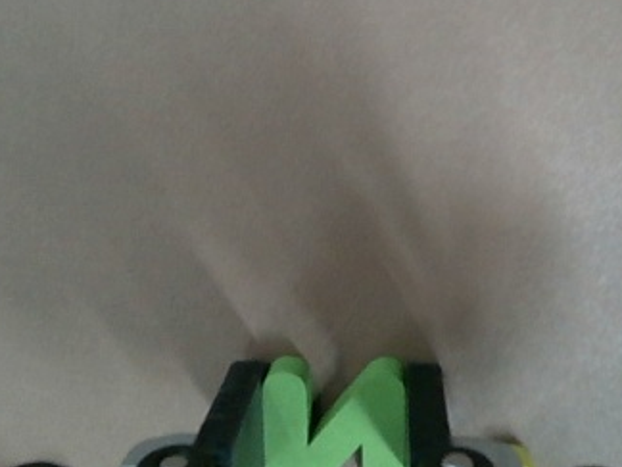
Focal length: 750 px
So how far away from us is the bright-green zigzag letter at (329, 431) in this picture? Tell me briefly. The camera is 15.7 cm from the bright-green zigzag letter at (329, 431).
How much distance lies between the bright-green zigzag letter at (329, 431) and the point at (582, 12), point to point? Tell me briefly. I'd say 9.7 cm.
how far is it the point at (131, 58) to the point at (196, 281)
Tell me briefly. Approximately 4.8 cm.
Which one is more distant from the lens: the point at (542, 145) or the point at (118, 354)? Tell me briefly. That would be the point at (118, 354).
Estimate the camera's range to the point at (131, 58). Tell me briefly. About 14.8 cm from the camera.
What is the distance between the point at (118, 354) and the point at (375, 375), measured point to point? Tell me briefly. My estimate is 5.6 cm.
